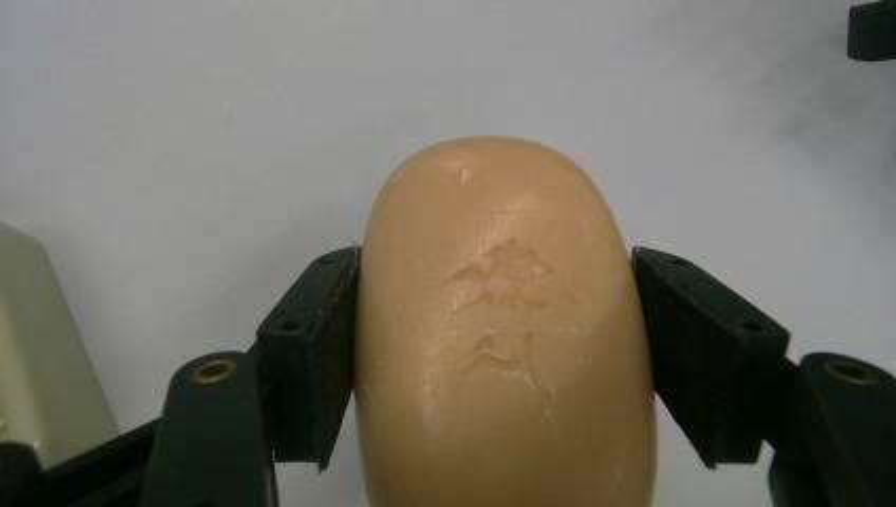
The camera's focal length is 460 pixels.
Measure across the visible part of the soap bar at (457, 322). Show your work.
Actual size ≈ 5.3 cm
Opposite edges: (358, 322), (641, 322)
Size in pixels = 641 − 358 = 283 px
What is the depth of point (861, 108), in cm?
23.9
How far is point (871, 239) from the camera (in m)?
0.200
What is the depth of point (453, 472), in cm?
7.1
